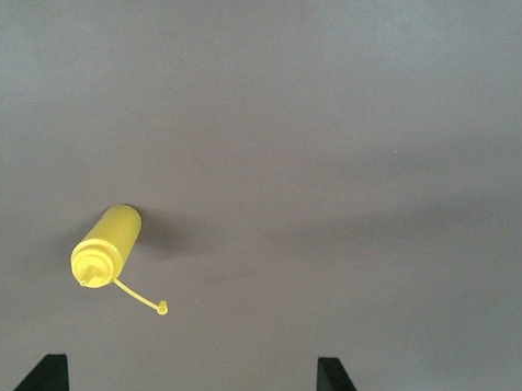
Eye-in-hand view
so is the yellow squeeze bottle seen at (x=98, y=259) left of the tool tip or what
yes
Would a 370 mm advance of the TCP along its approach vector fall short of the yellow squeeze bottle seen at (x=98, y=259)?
no
